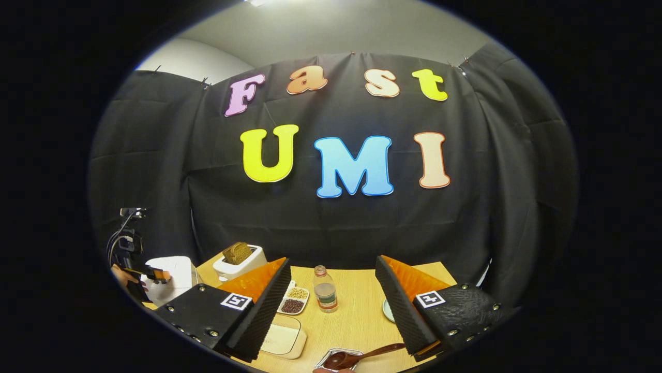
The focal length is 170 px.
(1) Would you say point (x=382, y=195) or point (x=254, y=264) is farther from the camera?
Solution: It's point (x=382, y=195).
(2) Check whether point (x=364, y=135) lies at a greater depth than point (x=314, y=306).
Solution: yes
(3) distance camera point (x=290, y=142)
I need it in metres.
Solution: I'd estimate 0.714m.
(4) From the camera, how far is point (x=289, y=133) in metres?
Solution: Roughly 0.713m.
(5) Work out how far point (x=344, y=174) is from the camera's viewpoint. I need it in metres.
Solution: It's 0.690m away.
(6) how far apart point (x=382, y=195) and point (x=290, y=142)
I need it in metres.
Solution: roughly 0.485m
